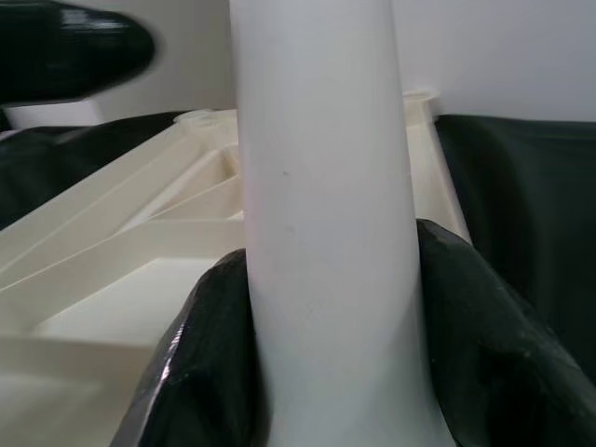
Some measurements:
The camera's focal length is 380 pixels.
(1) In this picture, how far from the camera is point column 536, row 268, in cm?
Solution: 21.9 centimetres
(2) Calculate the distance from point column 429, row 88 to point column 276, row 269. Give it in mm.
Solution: 465 millimetres
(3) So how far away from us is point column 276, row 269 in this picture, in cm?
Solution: 6.9 centimetres
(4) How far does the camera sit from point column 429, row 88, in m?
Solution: 0.467 metres
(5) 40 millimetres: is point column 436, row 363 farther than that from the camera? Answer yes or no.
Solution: Yes
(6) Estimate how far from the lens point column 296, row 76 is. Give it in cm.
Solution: 7.1 centimetres
